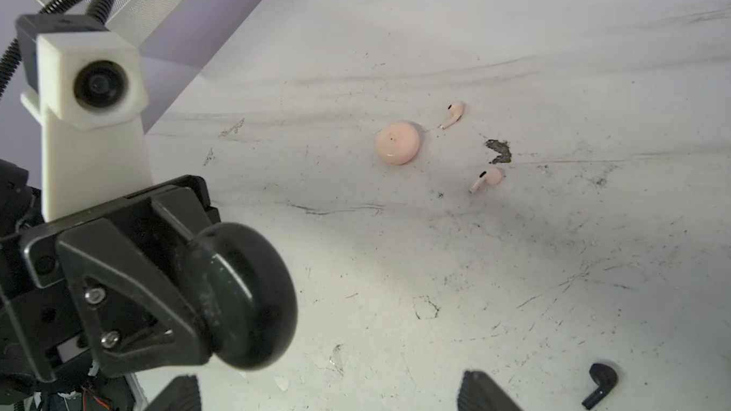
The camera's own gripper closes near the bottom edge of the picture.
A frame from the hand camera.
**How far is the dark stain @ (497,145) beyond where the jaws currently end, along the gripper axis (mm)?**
294 mm

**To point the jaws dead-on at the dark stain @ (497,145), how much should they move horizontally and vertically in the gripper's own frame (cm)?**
17.8 cm right; 4.3 cm down

